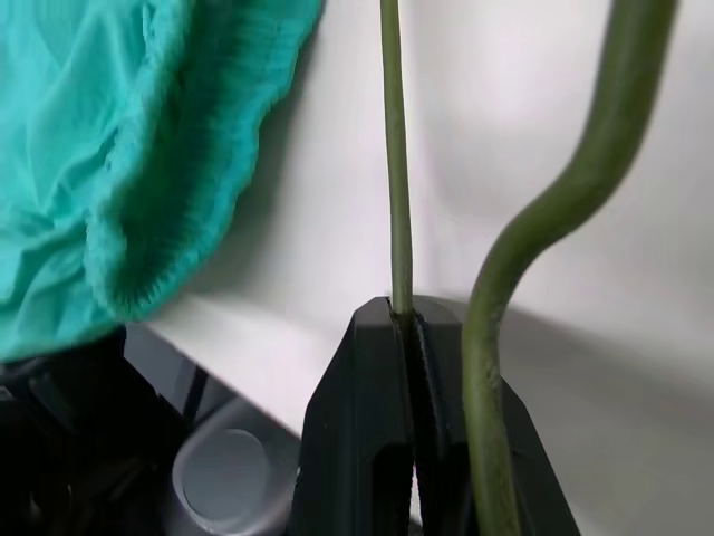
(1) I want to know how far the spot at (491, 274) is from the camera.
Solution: 0.055 meters
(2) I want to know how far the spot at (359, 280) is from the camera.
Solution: 0.113 meters
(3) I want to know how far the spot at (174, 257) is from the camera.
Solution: 0.123 meters
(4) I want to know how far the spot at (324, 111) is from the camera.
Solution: 0.113 meters
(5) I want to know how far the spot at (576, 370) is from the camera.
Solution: 0.086 meters
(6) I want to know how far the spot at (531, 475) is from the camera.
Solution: 0.058 meters
